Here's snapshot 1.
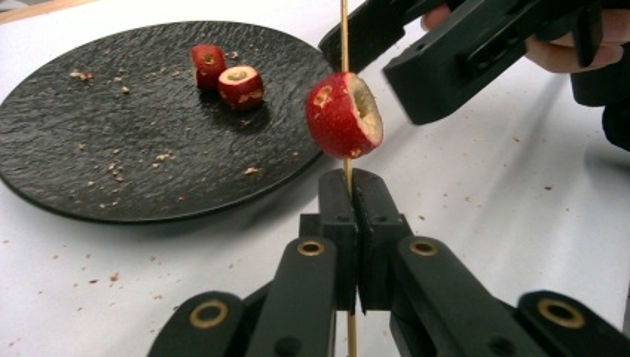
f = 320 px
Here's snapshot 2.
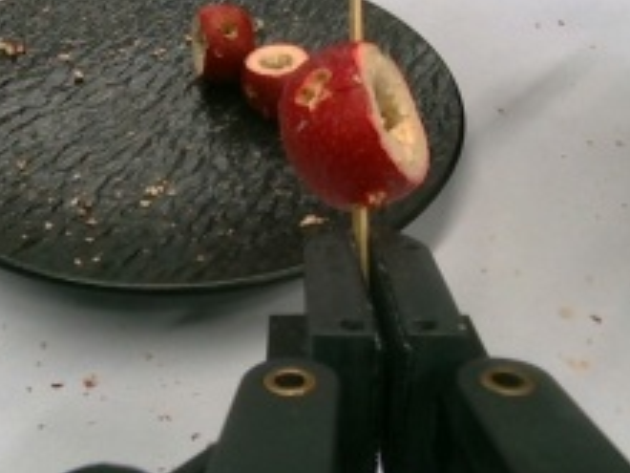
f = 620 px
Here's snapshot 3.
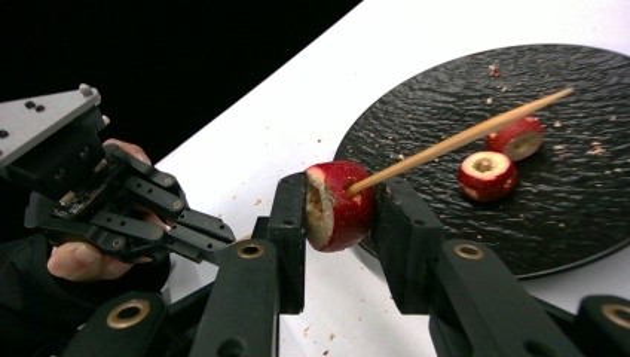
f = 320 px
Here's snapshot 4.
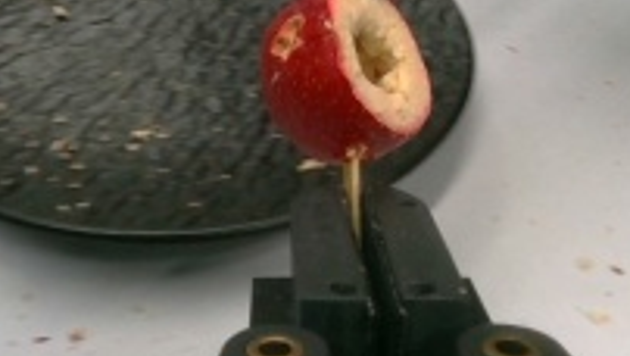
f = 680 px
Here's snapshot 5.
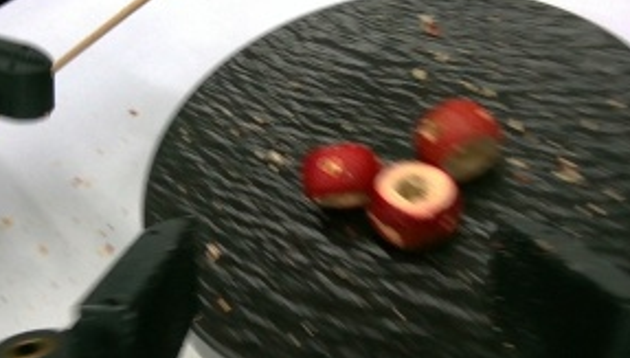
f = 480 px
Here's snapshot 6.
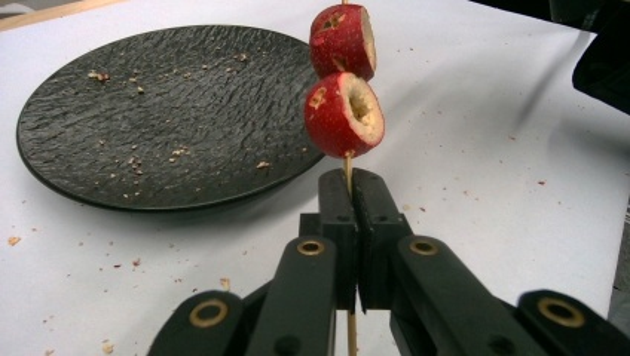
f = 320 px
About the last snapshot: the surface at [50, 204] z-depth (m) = 0.178
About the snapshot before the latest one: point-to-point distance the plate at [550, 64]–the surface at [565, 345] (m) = 0.165
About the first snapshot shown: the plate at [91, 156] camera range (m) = 0.178
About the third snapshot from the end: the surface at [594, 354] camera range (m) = 0.182
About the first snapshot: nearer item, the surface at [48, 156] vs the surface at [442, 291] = surface at [442, 291]
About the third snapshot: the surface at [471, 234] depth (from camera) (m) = 0.182
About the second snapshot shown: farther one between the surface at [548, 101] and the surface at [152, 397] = surface at [548, 101]
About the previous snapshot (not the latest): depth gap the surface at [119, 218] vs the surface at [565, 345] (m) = 0.153
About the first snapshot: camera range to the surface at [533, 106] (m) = 0.255
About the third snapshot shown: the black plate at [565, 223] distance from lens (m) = 0.159
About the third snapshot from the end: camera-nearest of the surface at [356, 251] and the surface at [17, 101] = surface at [356, 251]
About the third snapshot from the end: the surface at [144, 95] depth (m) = 0.229
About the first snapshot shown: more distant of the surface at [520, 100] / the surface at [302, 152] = surface at [520, 100]
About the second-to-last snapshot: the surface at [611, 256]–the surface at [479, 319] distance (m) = 0.045
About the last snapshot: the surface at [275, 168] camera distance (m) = 0.179
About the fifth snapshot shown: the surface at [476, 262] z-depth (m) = 0.161
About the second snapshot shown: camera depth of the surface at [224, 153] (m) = 0.228
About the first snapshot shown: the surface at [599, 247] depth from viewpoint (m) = 0.169
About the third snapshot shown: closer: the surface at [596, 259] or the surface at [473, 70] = surface at [596, 259]
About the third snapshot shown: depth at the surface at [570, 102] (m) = 0.209
